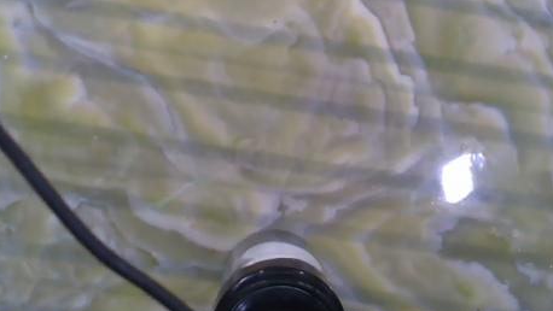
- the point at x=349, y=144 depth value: 14in
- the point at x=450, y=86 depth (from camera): 14in
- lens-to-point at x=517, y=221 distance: 14in
